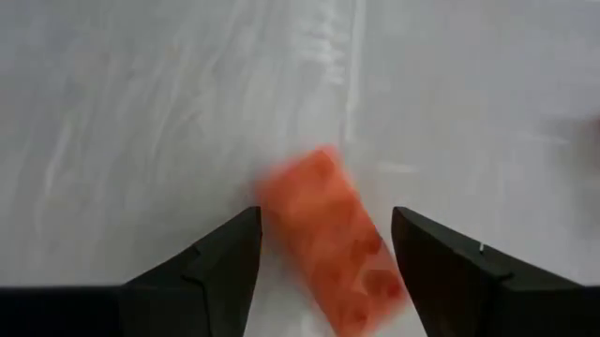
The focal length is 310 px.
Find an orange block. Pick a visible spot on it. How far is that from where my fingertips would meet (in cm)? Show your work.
Where the fingertips would meet: at (327, 222), depth ≈ 10.9 cm
Orange block: at (313, 210), depth ≈ 11.1 cm
Ahead = object depth - fingertip depth = 11.1 - 10.9 = 0.2 cm
Right of the fingertips ≈ -0.5 cm
Down from the fingertips ≈ -0.4 cm
Straight-line distance = √(ahead² + right² + down²) = √(0.2² + (-0.5)² + (-0.4)²) = 0.7 cm
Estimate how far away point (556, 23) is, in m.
0.163
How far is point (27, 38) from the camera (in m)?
0.129
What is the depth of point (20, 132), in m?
0.124
